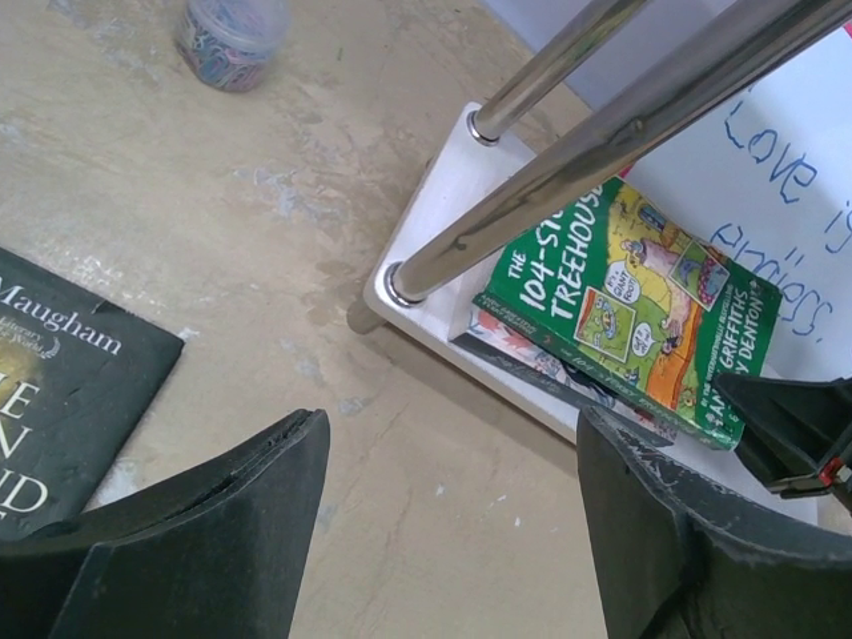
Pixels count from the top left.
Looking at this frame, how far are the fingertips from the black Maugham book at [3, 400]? 9.3 inches.
